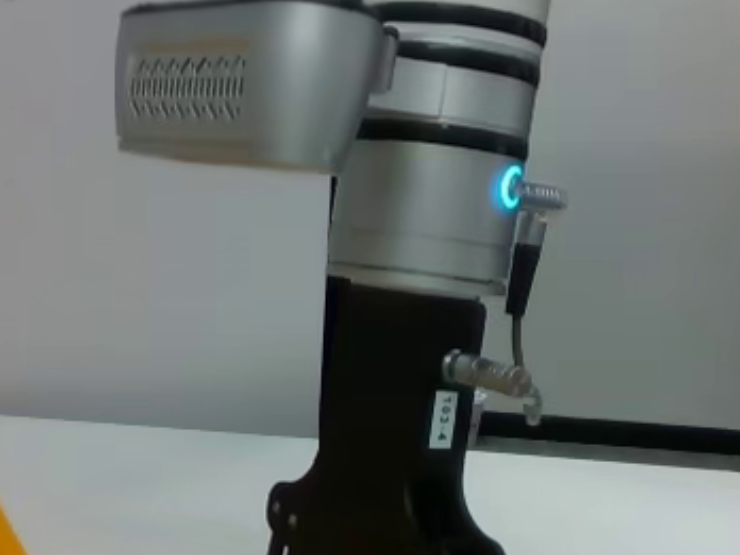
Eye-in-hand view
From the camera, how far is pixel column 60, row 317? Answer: About 787 millimetres.
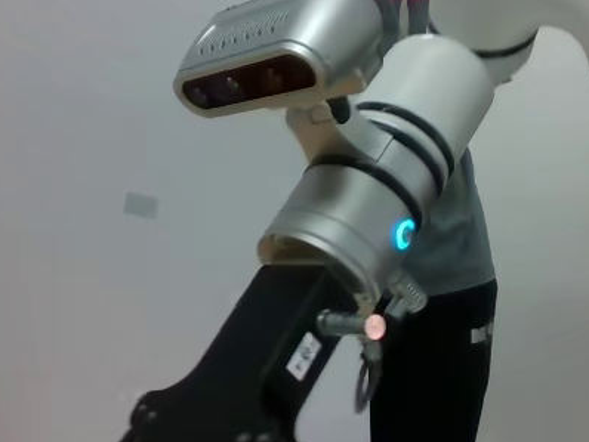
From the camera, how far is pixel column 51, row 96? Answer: About 811 millimetres.
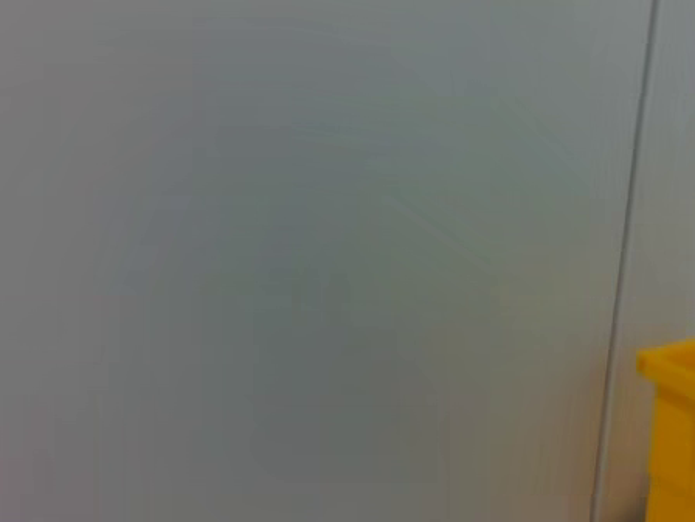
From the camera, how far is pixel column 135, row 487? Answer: About 294 millimetres.
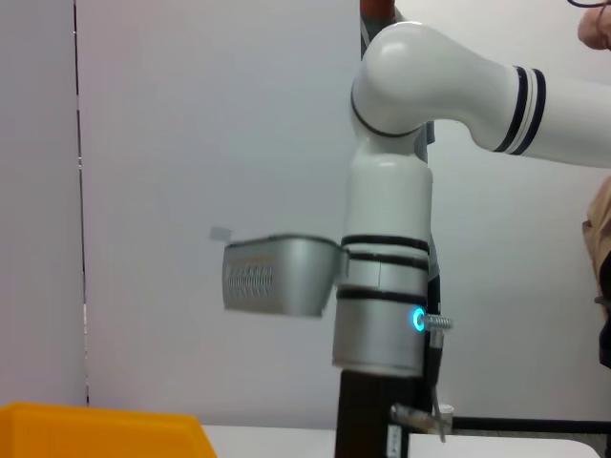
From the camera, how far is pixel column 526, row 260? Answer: About 2457 millimetres.
